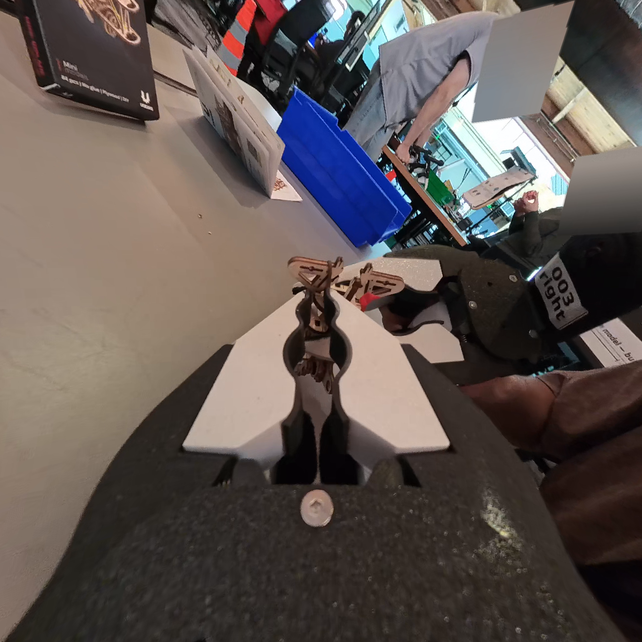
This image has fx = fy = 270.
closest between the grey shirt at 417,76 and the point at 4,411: point at 4,411
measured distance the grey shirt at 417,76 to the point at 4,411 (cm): 208
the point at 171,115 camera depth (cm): 34
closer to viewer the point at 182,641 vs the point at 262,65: point at 182,641
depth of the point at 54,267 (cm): 16
